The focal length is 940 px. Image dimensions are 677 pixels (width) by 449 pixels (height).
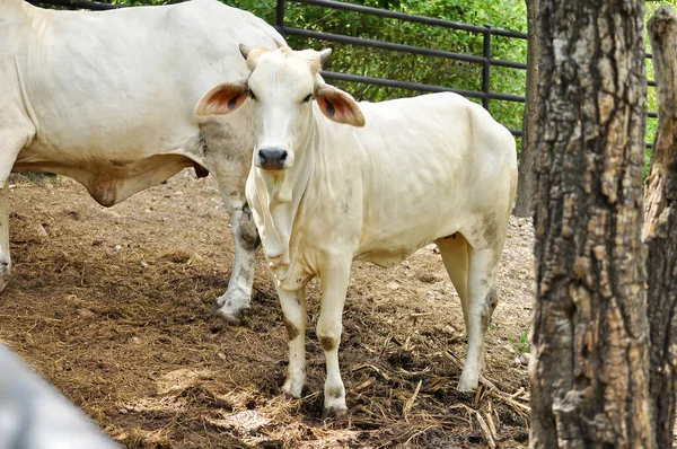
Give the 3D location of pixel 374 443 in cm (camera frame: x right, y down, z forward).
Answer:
(18, 109, 469)

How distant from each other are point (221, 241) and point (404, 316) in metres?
1.89

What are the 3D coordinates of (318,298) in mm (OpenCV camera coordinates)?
(-146, 546, 6965)

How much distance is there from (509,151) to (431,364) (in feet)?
4.75

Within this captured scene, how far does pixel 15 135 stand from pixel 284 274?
7.79 ft

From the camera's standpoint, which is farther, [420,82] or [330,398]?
[420,82]

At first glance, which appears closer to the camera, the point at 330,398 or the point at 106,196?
the point at 330,398

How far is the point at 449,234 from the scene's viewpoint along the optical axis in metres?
5.78

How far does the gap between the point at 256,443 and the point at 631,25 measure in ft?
8.93

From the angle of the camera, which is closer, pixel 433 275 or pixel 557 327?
pixel 557 327

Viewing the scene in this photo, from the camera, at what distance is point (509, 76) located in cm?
1284

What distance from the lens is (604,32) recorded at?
2885 millimetres

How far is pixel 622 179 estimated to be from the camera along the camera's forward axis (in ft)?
9.61

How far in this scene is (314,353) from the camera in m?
6.02

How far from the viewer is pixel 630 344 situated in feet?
9.68

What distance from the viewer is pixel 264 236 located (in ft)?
16.2

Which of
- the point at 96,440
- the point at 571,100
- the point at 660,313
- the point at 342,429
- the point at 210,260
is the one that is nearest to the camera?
the point at 96,440

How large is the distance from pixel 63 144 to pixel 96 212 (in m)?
1.80

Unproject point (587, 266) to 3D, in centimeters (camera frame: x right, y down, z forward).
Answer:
(78, 13, 294)

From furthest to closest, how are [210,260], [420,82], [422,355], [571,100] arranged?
[420,82]
[210,260]
[422,355]
[571,100]

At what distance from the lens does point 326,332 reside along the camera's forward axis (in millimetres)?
5059

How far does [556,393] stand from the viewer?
9.90 feet

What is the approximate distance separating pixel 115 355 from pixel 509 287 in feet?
12.9
